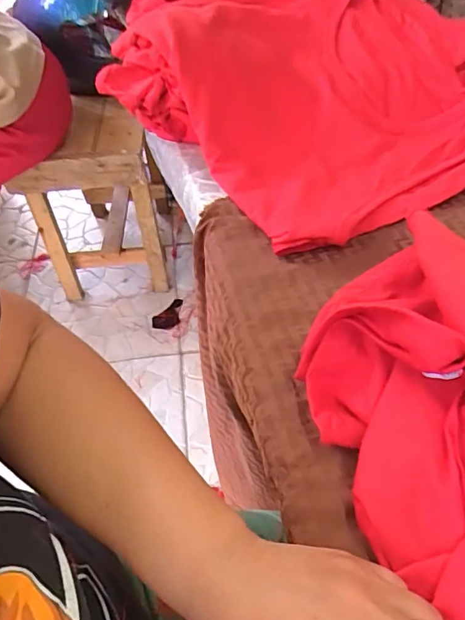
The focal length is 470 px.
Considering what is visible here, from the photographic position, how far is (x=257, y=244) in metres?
0.463

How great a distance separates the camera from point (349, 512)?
0.278 metres

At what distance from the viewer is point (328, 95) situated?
0.594m

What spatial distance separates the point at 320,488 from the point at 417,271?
0.717 ft

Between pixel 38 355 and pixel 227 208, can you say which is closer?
pixel 38 355

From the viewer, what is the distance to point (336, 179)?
0.532 metres

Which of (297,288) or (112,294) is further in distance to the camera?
(112,294)

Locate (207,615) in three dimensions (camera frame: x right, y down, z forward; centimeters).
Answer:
(-1.2, 14.8, 21.8)

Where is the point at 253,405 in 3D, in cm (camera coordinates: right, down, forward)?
(1.7, 7.3, 35.2)

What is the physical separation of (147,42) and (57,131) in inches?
21.95

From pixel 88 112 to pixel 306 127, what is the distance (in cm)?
78.6

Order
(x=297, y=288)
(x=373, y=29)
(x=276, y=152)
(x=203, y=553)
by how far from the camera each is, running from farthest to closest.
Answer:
1. (x=373, y=29)
2. (x=276, y=152)
3. (x=297, y=288)
4. (x=203, y=553)

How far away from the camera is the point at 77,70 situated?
44.87 inches

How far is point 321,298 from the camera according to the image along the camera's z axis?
0.410 meters

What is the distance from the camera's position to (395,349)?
0.969 ft

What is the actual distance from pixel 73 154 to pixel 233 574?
3.131 ft

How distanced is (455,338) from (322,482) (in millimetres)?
122

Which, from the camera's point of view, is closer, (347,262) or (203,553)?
(203,553)

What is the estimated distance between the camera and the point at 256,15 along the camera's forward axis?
2.108ft

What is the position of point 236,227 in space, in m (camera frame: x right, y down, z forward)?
(0.006, -0.081, 0.478)

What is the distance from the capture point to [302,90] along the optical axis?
1.995 ft

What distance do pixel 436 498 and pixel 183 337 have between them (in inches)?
41.35

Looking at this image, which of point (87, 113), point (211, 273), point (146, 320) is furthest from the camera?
point (146, 320)
